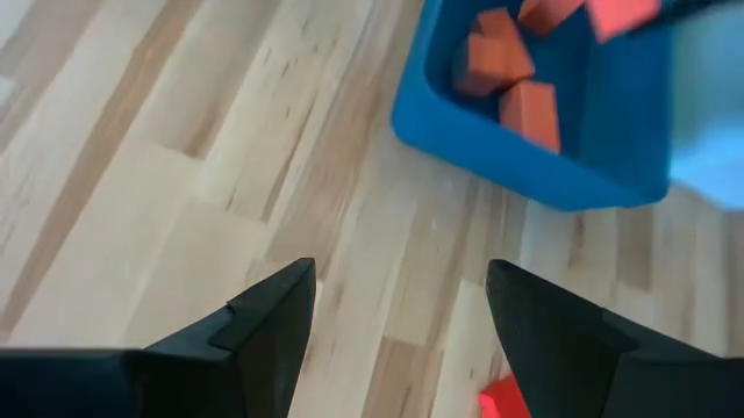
Q: How far is the blue bin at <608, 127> beyond where the jaws currently end, along the gripper axis? Reply in plain English.
A: About 214 mm.
Q: How far does the orange cube at <616, 16> sit to either side of the jaws? Reply in plain English.
A: About 117 mm to the right, I think.
Q: is the orange block at <528, 110> more right than the gripper fingers
Write 1 for yes and 0 for no.
A: 1
Q: I need the approach-axis distance from the fingertips to the orange block at <528, 110>. Reply in plain English.
A: Around 184 mm to go.
Q: What's the vertical misalignment between the gripper heading and the orange cube at <616, 16>, seen in the wrist cam? Reply in plain English.
A: It's 85 mm up.
Q: For the tool to point directly at the orange block at <528, 110>, does it move up or down in the camera picture? Reply in plain English.
A: That's a move up.
